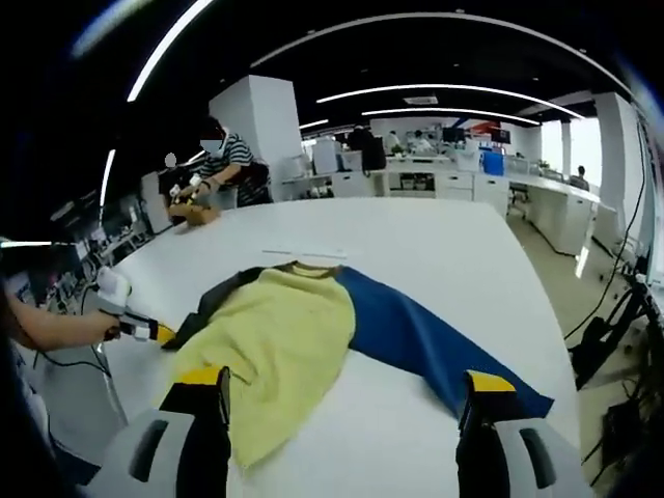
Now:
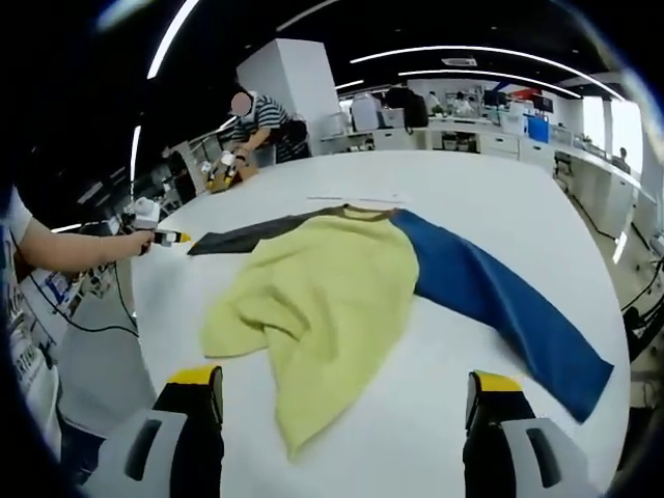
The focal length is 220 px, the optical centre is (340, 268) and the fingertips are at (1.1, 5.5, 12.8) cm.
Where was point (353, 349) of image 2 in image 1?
[293, 393]
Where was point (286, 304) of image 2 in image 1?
[239, 352]
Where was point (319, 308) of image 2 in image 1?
[266, 358]
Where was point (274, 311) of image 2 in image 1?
[229, 358]
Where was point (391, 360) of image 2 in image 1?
[326, 403]
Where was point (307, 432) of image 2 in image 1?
[254, 457]
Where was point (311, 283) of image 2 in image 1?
[261, 336]
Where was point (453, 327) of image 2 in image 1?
[383, 376]
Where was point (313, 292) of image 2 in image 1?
[262, 343]
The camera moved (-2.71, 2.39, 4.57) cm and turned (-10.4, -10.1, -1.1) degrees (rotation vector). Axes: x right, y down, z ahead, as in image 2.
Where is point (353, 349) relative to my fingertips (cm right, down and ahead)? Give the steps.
Same point in image 1: (293, 393)
Lens distortion: too large to triangulate
Depth by eye ≈ 20.8 cm
Right of the camera ≈ 1.3 cm
Down from the camera ≈ 8.0 cm
From the fingertips = (right, down, depth) - fingertips = (1.3, 8.0, 20.8) - (1.1, 5.5, 12.8) = (0.2, 2.5, 8.0) cm
Would closing now pinch that exact spot? no
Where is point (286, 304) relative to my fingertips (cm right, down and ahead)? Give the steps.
Same point in image 1: (239, 352)
Lens distortion: too large to triangulate
Depth by eye ≈ 26.8 cm
Right of the camera ≈ -6.7 cm
Down from the camera ≈ 4.5 cm
From the fingertips = (right, down, depth) - fingertips = (-6.7, 4.5, 26.8) - (1.1, 5.5, 12.8) = (-7.8, -1.0, 14.0) cm
Would closing now pinch that exact spot? no
